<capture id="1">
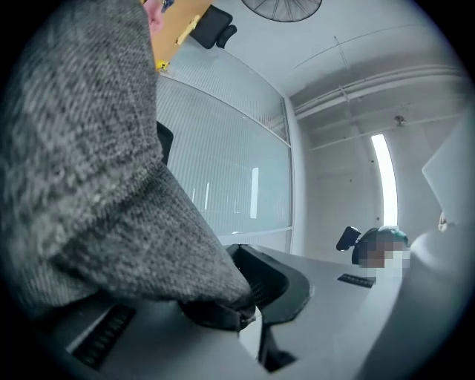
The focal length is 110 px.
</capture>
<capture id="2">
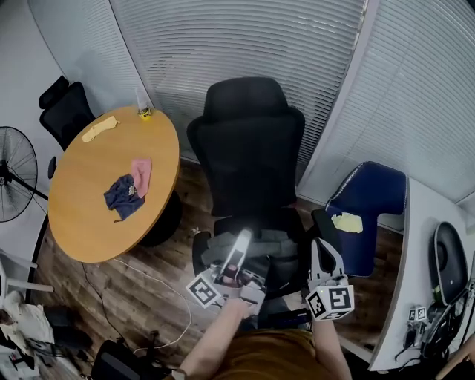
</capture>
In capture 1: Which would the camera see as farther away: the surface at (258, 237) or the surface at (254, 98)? The surface at (254, 98).
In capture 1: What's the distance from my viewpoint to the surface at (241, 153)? 93.0 centimetres.
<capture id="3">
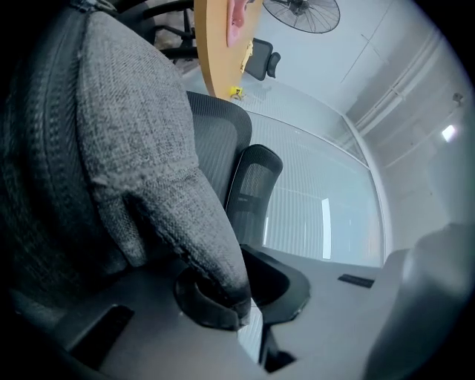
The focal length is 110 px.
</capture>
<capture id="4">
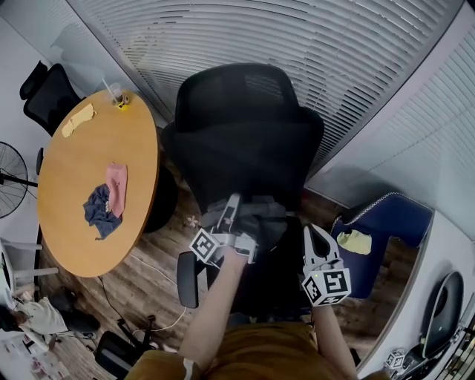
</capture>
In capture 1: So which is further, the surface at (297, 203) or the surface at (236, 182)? The surface at (297, 203).
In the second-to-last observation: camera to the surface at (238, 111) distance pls 25.8 centimetres.
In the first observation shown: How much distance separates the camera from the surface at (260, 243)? 97.1 centimetres.
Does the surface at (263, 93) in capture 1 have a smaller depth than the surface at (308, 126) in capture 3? No.
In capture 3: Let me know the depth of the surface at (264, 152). 27.8 centimetres.
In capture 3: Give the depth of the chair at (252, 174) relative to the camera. 30.4 centimetres.
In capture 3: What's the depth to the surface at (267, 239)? 44.5 centimetres.
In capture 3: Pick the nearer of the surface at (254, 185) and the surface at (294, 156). The surface at (254, 185).
